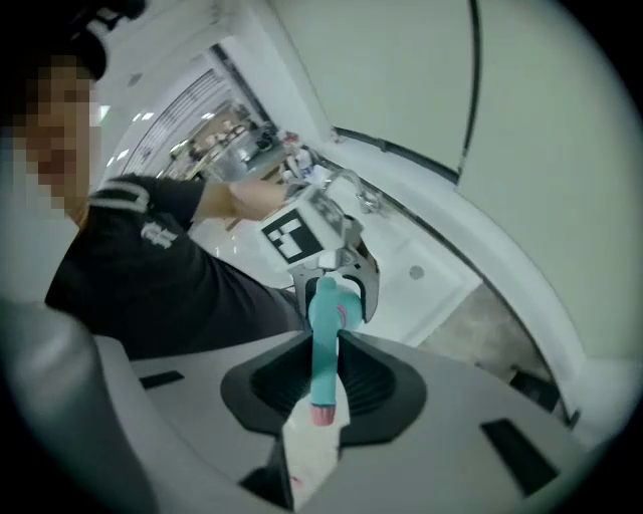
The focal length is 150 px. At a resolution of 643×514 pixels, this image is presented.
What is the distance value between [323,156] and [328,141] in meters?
0.238

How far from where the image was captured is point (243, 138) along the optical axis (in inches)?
124.99

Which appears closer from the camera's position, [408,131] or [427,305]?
[427,305]

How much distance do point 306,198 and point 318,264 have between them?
0.238 ft

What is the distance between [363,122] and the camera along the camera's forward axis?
4.025 feet

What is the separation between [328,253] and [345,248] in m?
0.026

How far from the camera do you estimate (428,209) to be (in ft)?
3.330

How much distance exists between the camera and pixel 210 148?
3166mm

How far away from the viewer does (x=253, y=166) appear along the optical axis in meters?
2.883

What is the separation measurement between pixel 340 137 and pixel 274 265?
2363 mm

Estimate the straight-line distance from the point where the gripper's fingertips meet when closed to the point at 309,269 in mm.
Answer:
106

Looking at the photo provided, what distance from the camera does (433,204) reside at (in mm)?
1005

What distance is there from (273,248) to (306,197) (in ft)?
0.215

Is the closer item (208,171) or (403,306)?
(403,306)

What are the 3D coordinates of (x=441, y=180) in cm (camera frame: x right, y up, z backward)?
(99.4, 65.5, -102.4)

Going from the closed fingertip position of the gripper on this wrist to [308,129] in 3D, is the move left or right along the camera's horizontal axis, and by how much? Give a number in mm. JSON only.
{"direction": "left", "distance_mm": 221}

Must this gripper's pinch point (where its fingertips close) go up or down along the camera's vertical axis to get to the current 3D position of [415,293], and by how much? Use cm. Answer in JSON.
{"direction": "down", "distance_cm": 7.0}

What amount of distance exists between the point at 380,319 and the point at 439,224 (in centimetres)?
92.6

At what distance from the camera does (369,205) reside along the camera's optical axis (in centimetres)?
59.7

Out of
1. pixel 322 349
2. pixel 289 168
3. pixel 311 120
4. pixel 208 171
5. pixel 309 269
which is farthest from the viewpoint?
pixel 208 171

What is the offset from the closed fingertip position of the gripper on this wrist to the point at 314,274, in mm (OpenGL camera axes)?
(-6, 29, -103)

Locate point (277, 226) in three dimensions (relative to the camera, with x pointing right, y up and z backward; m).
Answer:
(-0.046, 0.030, -0.143)

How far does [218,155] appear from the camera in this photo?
10.622 feet

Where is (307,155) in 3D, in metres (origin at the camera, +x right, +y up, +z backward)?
(-0.253, 1.558, -2.059)

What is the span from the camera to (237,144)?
10.514 feet

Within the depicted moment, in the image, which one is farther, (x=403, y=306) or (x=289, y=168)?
(x=289, y=168)

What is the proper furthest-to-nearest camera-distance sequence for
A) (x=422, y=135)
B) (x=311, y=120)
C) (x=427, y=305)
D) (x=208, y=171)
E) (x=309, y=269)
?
(x=208, y=171)
(x=311, y=120)
(x=422, y=135)
(x=427, y=305)
(x=309, y=269)
